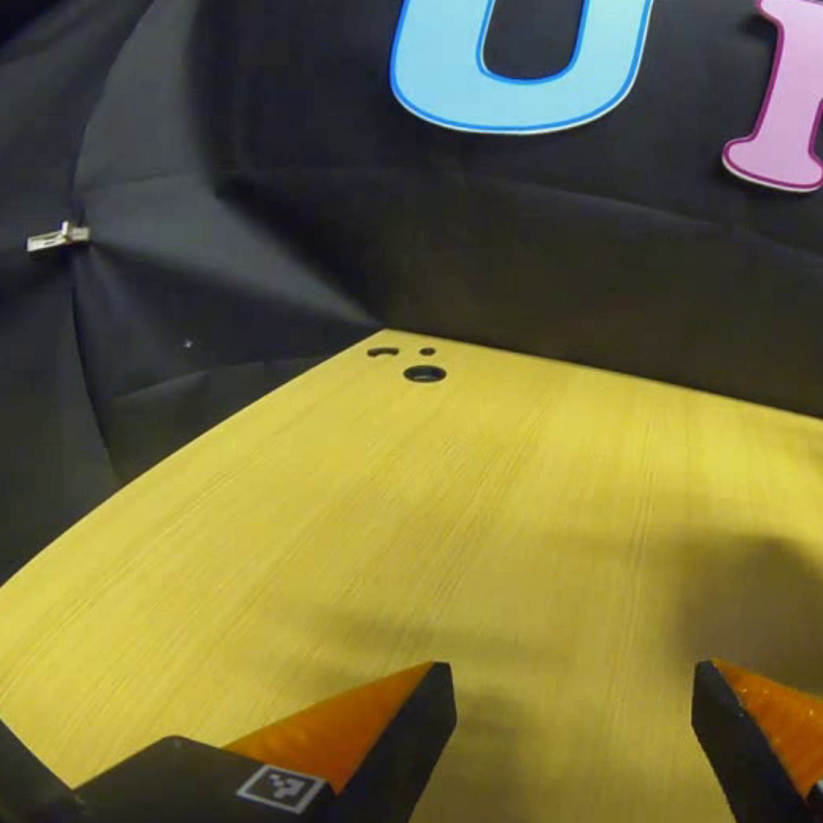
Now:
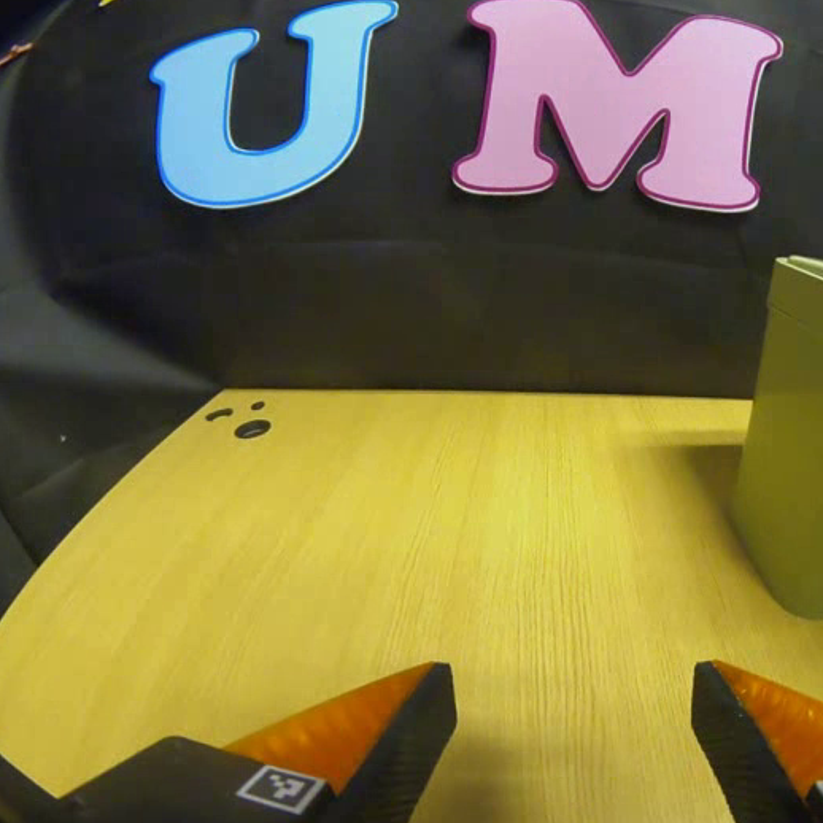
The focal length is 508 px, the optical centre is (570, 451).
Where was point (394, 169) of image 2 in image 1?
[657, 134]
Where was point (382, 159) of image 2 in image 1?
[645, 121]
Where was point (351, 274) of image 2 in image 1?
[584, 231]
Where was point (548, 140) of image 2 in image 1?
[822, 144]
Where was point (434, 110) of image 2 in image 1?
[705, 87]
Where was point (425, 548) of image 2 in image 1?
[648, 540]
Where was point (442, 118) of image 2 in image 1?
[713, 96]
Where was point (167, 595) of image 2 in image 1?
[311, 545]
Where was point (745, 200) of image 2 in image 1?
out of view
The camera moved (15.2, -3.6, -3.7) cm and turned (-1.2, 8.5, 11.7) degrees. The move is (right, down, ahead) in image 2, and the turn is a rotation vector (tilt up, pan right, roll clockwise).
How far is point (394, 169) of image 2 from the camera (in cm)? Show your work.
Same point in image 1: (657, 134)
Lens distortion: too large to triangulate
Depth ≈ 47.7 cm
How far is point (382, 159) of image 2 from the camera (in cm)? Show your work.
Same point in image 1: (645, 121)
Lens distortion: too large to triangulate
Depth ≈ 46.7 cm
